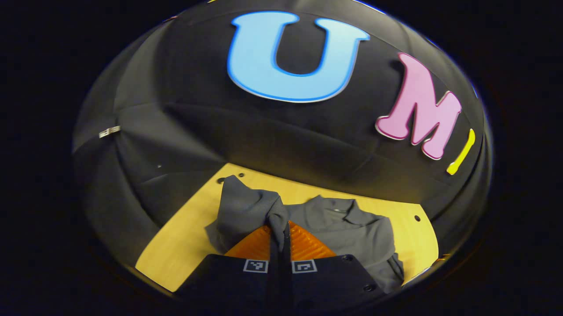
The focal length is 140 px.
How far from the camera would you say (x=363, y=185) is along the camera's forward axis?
456 millimetres

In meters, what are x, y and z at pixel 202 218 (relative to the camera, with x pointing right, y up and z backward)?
(-0.212, -0.175, -0.309)

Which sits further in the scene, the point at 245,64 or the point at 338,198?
the point at 338,198

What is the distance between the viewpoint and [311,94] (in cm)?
27.4

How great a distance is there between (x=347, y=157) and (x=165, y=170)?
0.704 m

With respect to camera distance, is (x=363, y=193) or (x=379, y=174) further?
(x=363, y=193)

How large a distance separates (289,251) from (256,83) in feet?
1.126

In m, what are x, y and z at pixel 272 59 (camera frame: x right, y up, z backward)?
(-0.019, 0.250, -0.230)

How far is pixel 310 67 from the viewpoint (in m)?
0.231

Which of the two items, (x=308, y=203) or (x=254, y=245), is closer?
(x=254, y=245)

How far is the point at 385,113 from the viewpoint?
26.1 centimetres

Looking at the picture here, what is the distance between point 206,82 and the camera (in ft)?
0.955

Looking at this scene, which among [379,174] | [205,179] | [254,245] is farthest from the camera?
[205,179]

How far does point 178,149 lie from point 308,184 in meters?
0.548

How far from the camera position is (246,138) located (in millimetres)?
417

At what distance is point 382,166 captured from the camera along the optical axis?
374mm

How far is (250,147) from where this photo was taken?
0.443 meters

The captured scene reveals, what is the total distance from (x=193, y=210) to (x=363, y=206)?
1.977ft

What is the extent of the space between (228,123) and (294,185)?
344 mm

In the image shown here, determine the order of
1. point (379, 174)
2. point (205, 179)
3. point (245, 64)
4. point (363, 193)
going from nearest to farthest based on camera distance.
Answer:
point (245, 64) < point (379, 174) < point (363, 193) < point (205, 179)

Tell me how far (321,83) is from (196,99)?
0.355 metres

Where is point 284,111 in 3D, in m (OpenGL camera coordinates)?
(0.007, 0.139, -0.326)

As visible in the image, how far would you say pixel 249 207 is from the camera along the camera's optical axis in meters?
0.154
